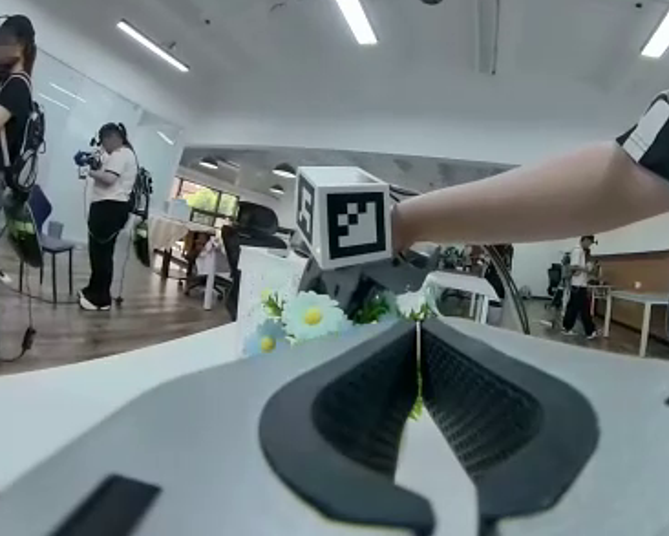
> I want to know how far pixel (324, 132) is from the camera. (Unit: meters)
About 3.64 meters.
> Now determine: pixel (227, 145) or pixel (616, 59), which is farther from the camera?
Pixel (227, 145).
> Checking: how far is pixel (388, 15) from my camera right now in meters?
About 2.26 meters.
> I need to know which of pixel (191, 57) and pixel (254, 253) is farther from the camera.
Pixel (191, 57).
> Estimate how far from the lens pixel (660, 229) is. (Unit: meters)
About 2.14 meters.
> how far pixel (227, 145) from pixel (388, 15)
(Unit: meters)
About 3.48 meters.
